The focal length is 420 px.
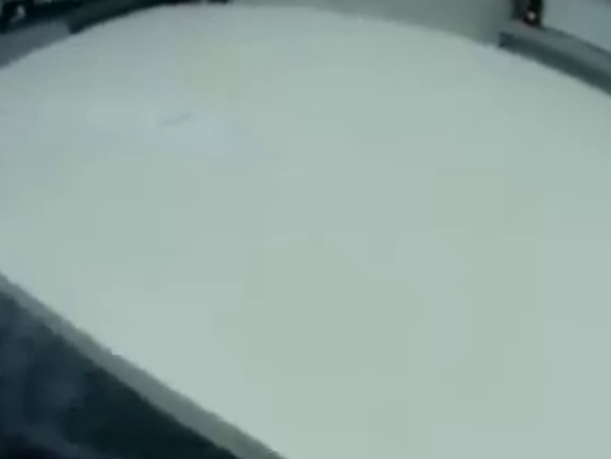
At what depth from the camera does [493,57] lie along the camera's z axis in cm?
58.3

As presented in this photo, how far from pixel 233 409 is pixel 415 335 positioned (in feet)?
0.251

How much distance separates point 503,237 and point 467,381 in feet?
0.331

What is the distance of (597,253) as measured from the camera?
21.3cm

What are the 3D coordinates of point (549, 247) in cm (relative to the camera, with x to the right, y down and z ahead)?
(13.6, 0.3, 21.2)

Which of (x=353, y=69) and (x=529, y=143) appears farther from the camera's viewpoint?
(x=353, y=69)

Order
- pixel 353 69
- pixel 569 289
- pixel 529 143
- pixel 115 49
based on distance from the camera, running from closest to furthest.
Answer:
pixel 569 289
pixel 529 143
pixel 353 69
pixel 115 49

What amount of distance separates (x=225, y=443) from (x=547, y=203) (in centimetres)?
24.2

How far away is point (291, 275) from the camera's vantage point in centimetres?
18.4

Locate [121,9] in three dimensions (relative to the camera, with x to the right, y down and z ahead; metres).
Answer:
(-1.001, -1.334, 2.039)

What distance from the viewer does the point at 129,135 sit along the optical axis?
0.306m

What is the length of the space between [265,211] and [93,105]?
0.271 m

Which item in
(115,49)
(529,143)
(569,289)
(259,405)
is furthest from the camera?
(115,49)

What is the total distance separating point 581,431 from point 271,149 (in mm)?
235

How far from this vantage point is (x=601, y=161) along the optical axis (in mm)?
326

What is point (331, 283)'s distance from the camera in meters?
0.181

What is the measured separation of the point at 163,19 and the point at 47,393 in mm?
849

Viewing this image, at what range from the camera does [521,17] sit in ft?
5.320

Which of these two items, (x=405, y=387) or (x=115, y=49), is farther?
(x=115, y=49)

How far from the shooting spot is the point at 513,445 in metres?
0.122

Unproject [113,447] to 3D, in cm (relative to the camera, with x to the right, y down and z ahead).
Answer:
(-6.4, 6.8, 11.5)

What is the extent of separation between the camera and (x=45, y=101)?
0.414 meters

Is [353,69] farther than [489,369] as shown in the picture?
Yes
